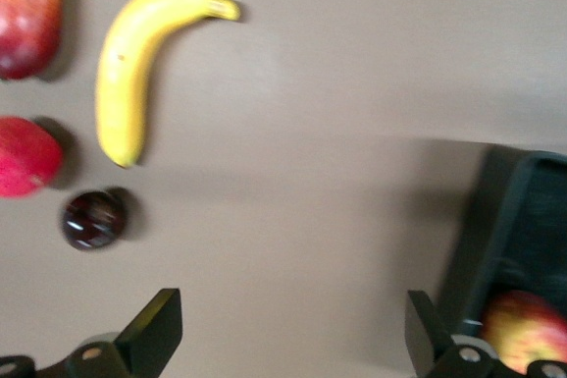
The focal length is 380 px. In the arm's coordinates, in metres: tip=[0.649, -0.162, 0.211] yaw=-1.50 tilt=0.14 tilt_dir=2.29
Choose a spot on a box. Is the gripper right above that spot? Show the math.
Box: at (564, 221)
Going straight down, the gripper lands at: (331, 192)
Error right in the picture ≈ 0.218 m
Error up in the picture ≈ -0.026 m
Picture right, in the arm's axes = (cos(yaw), sin(yaw)) = (cos(-1.50), sin(-1.50)) = (0.071, -0.997)
Picture up, in the arm's axes = (-sin(yaw), cos(yaw)) = (0.997, 0.071)
Move = error right × picture right + error up × picture up = 0.218 × (0.071, -0.997) + (-0.026) × (0.997, 0.071) = (-0.010, -0.219) m
New position = tip + move = (0.649, -0.162) + (-0.010, -0.219) = (0.639, -0.381) m
Length of the move = √((-0.010)² + (-0.219)²) = 0.219 m
Lined up (within 0.02 m)? 0.219 ≥ 0.02, so no
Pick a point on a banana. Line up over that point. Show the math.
Banana: at (130, 64)
Going straight down, the gripper lands at: (331, 192)
Error right in the picture ≈ -0.174 m
Error up in the picture ≈ 0.124 m
Picture right, in the arm's axes = (cos(yaw), sin(yaw)) = (cos(-1.50), sin(-1.50)) = (0.071, -0.997)
Picture up, in the arm's axes = (-sin(yaw), cos(yaw)) = (0.997, 0.071)
Move = error right × picture right + error up × picture up = -0.174 × (0.071, -0.997) + 0.124 × (0.997, 0.071) = (0.111, 0.182) m
New position = tip + move = (0.649, -0.162) + (0.111, 0.182) = (0.760, 0.020) m
Length of the move = √(0.111² + 0.182²) = 0.213 m
Lined up already (within 0.02 m)? 0.213 ≥ 0.02, so no
